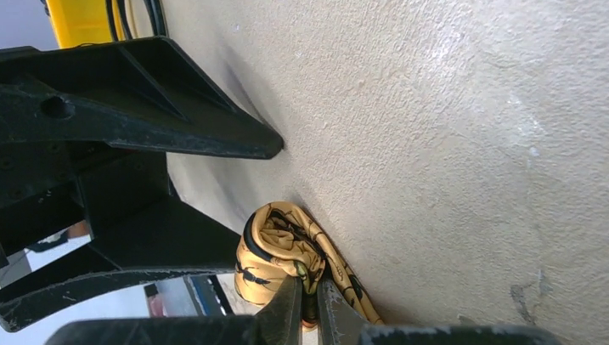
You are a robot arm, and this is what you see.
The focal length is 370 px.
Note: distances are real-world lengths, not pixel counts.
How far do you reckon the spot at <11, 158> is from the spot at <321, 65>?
13 cm
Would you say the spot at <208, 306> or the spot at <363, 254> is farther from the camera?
the spot at <208, 306>
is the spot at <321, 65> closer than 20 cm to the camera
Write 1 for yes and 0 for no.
1
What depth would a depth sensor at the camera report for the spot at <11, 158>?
15 cm
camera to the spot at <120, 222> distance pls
21 cm
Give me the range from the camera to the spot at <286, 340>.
8 cm
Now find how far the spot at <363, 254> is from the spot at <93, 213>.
14 cm
